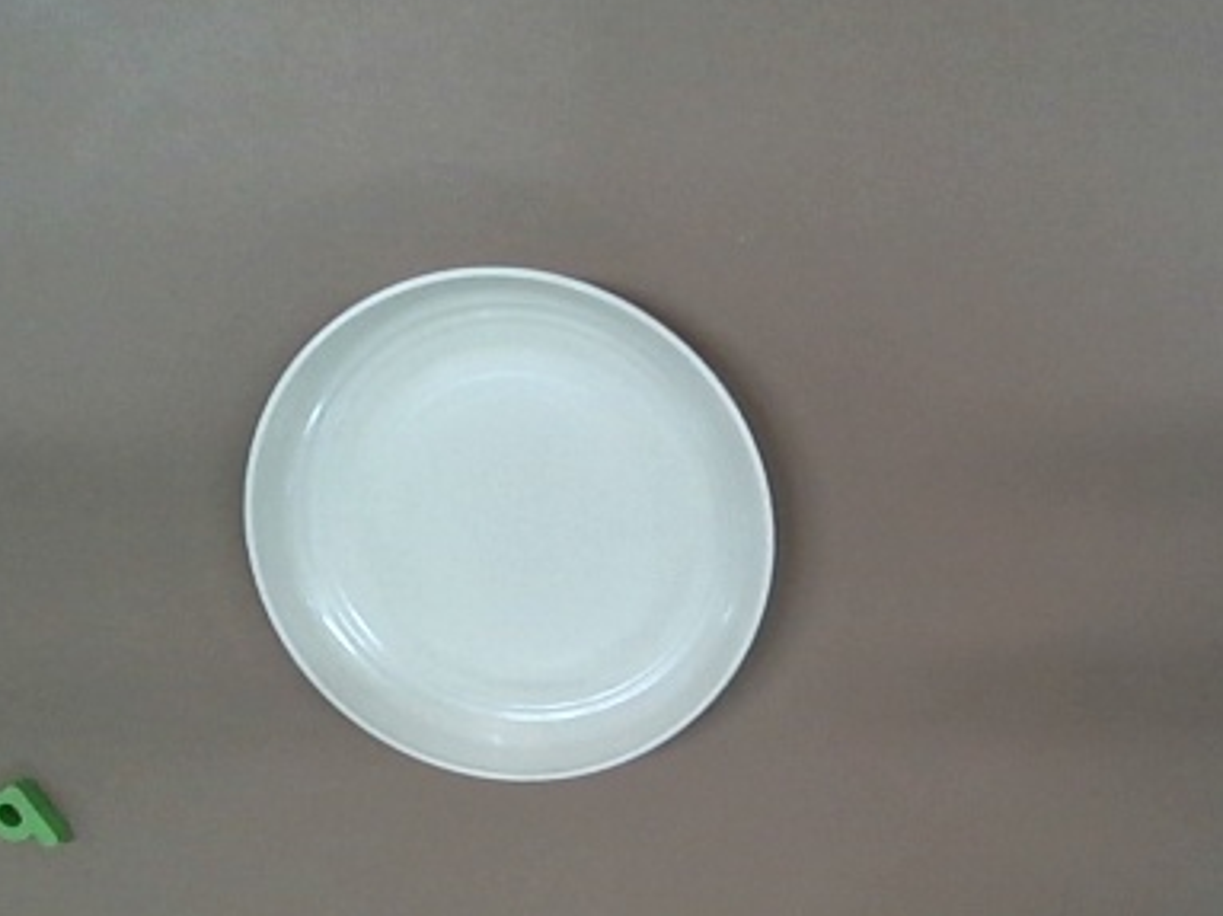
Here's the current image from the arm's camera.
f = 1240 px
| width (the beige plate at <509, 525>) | 199 mm. |
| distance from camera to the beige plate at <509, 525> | 480 mm. |
